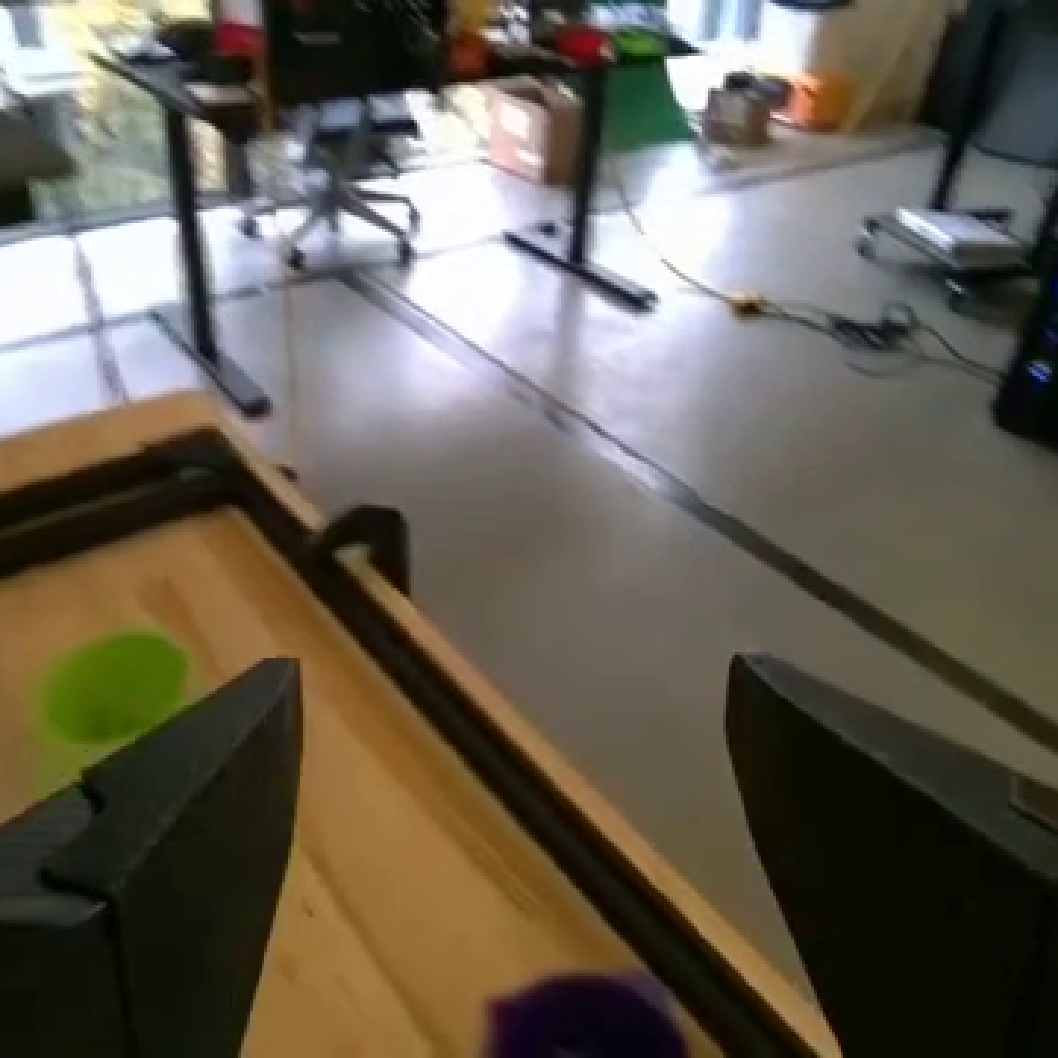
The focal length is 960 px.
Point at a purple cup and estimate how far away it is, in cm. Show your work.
Location: (580, 1018)
Opposite edges: (489, 1015), (674, 1015)
Apparent size = 674 − 489 = 185 px
True size ≈ 6.7 cm
Depth = focal length × true size / apparent size = 960 × 6.7 / 185 = 34.8 cm
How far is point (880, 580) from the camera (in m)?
2.055
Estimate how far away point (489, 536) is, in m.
2.153
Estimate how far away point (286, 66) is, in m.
2.178
